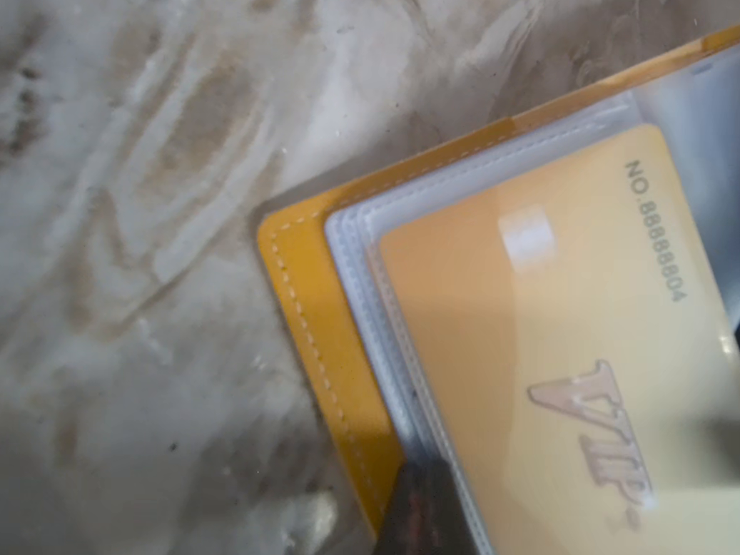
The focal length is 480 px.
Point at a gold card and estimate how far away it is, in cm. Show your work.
Pixel: (552, 282)
Endpoints: (451, 440), (733, 338)
Span in the image = √((733 - 451)² + (440 - 338)²) = 300 px
Actual span ≈ 5.4 cm
Distance from the camera = focal length · actual span / span in the image = 480 · 5.4 / 300 = 8.6 cm
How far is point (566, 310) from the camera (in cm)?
8.7
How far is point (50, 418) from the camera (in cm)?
7.5
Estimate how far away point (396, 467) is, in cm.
9.1
